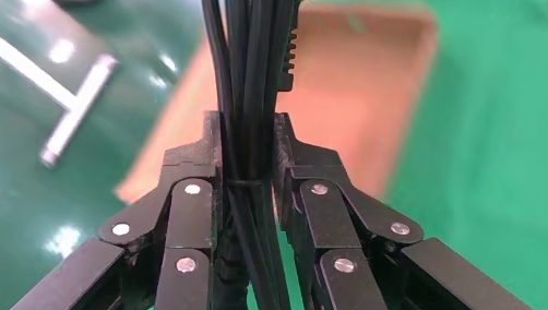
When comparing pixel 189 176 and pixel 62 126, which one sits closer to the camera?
pixel 189 176

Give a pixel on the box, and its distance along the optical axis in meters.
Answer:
[372,67], 0.527 meters

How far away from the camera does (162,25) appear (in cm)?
193.8

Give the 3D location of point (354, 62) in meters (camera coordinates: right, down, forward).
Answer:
(0.087, -0.103, 0.536)

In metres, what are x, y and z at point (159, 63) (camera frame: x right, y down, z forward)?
(-0.455, -0.362, 1.831)

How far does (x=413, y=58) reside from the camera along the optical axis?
0.51m

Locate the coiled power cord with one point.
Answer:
(249, 22)

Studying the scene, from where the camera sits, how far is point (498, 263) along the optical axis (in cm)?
41.2

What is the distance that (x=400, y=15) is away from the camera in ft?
1.62

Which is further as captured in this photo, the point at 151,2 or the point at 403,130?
the point at 151,2

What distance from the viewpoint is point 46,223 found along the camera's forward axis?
164.1 cm

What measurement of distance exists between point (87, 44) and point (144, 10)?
0.30 meters

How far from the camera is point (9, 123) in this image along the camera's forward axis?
77.34 inches

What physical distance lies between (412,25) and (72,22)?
206.8cm

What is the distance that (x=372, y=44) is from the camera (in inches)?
21.21

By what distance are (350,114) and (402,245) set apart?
16.16 inches

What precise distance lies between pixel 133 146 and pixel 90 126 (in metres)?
0.25

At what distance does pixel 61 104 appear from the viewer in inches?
72.17

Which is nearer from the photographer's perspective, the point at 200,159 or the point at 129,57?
the point at 200,159
